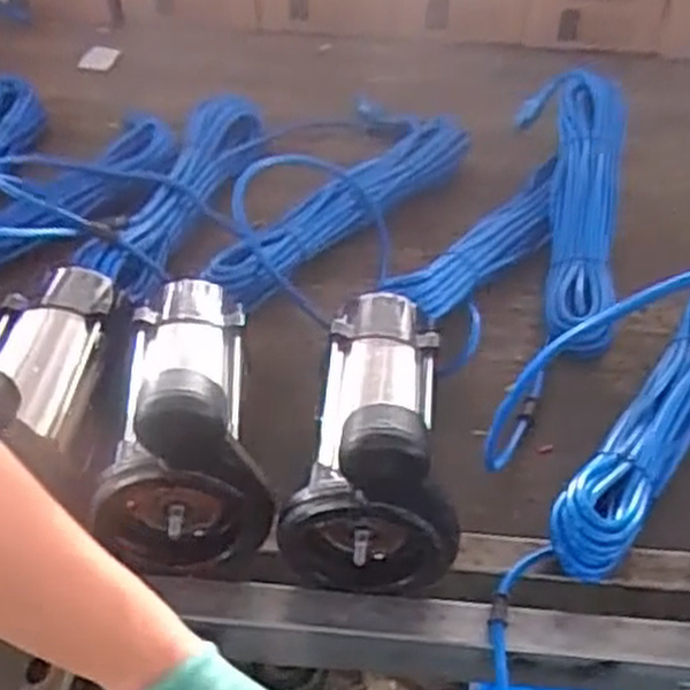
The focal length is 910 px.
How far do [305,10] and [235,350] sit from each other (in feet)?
2.24

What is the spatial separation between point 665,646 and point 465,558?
0.506 ft

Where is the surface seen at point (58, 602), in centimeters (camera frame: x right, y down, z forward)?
(-14.0, 12.6, 43.5)

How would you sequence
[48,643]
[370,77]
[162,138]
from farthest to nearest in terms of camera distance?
1. [370,77]
2. [162,138]
3. [48,643]

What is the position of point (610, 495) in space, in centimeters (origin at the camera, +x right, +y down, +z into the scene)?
(19.0, 10.8, 64.0)

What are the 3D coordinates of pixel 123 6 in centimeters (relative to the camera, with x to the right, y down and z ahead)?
(-28.3, -42.8, 124.3)

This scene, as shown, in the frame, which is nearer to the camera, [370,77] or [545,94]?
[545,94]

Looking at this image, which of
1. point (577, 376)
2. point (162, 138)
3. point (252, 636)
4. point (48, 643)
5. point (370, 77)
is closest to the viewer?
point (48, 643)

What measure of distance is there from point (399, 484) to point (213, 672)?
0.17 metres

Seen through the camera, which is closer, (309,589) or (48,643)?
(48,643)

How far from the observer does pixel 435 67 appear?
1192 mm

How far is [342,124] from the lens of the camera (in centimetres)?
106.1

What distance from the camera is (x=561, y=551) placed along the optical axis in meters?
0.64

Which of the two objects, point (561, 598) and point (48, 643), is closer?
point (48, 643)

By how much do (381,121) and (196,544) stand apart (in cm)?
56.7

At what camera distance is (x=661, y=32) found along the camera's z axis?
3.903 feet

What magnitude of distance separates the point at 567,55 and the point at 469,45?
129 mm

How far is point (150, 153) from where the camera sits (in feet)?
3.26

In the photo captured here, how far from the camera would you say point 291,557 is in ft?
2.14

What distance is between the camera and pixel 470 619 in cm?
62.2

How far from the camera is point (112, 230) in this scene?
833 millimetres

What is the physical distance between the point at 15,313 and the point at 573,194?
524 mm

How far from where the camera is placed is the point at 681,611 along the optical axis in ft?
2.08
